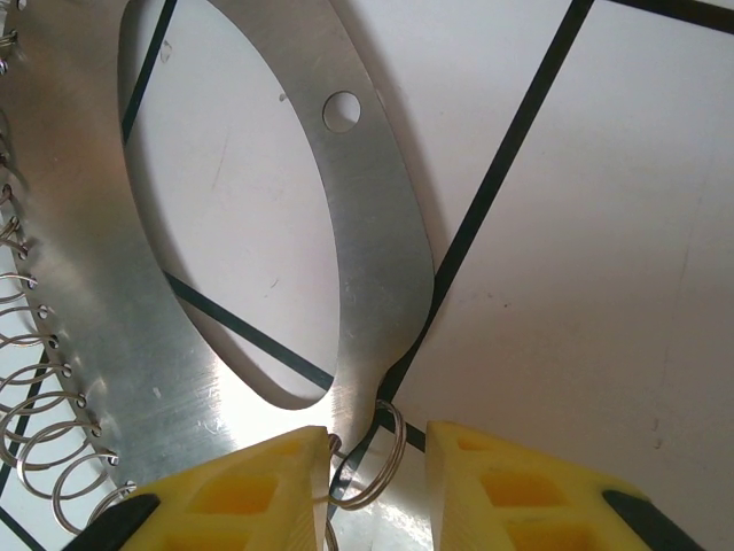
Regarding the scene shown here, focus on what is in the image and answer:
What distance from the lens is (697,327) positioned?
0.275 feet

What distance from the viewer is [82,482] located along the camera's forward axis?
136 mm

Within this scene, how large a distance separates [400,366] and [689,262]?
0.061 m

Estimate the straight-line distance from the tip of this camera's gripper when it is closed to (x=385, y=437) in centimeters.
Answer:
1.2

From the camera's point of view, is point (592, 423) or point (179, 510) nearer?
point (179, 510)

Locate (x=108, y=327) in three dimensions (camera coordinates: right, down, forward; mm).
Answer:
(-75, 14, 130)

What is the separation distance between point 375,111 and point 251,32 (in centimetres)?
4.1

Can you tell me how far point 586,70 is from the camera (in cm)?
8.9

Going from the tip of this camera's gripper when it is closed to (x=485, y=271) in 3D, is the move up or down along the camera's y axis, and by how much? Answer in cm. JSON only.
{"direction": "up", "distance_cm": 3.6}

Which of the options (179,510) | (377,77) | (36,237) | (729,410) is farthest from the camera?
(36,237)

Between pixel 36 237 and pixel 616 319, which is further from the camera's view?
pixel 36 237

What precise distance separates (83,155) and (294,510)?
0.122 m

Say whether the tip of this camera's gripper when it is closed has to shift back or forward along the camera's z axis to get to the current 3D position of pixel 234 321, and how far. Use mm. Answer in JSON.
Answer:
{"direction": "forward", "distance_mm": 24}

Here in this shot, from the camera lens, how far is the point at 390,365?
0.337 feet

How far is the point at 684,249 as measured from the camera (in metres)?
0.084

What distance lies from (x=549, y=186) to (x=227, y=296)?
8.1 cm

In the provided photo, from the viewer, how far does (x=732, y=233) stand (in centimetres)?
8.2

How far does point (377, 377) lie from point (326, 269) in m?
0.028

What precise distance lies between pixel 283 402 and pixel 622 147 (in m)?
0.093

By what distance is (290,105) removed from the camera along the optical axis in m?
0.111

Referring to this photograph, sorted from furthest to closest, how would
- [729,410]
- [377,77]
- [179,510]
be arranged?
[377,77]
[729,410]
[179,510]

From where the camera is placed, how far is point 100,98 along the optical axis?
0.129 m

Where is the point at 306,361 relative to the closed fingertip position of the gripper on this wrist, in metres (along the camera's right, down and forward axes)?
(-0.017, -0.015, 0.018)

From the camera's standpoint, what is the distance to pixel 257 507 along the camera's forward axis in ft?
0.240

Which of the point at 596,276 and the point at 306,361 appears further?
the point at 306,361

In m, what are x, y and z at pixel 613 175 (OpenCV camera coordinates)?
(0.048, -0.021, 0.088)

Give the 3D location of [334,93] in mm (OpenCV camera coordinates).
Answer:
(-8, -44, 107)
